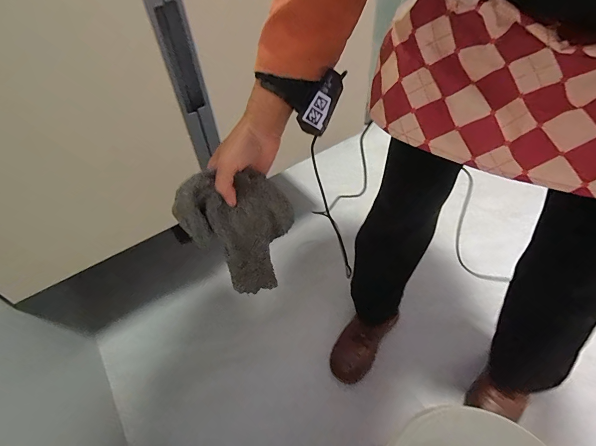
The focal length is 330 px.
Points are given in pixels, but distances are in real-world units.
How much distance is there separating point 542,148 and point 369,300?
42.6 cm

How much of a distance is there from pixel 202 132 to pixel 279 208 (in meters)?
0.237

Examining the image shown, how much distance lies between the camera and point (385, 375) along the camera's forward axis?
0.798 m

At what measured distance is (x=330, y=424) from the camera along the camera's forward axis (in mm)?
760

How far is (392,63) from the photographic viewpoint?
0.434m

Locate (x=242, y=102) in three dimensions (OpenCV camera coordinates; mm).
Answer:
(-95, -207, 567)

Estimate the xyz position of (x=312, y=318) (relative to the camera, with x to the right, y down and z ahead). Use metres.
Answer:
(0.039, 0.264, 0.910)

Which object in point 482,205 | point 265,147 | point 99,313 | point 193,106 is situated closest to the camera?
point 265,147

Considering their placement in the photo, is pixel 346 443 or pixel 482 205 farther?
pixel 482 205

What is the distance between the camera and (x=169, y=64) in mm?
481

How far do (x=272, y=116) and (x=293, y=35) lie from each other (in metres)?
0.084

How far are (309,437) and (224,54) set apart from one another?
796mm

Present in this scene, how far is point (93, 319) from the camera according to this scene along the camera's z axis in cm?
85.4

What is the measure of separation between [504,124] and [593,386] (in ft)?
2.267

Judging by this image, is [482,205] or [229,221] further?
[482,205]

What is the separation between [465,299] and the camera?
85.0 cm

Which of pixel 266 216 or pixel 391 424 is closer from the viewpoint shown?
pixel 266 216

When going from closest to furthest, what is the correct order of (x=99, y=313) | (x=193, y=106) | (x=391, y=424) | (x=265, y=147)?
(x=265, y=147) → (x=193, y=106) → (x=391, y=424) → (x=99, y=313)

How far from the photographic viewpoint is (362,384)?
0.799 m

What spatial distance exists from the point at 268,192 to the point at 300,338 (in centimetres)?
59.2

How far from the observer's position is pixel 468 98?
1.302 feet

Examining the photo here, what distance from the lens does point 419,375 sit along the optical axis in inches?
30.62

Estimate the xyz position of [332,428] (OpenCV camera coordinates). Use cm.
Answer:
(7.8, 46.8, 75.4)
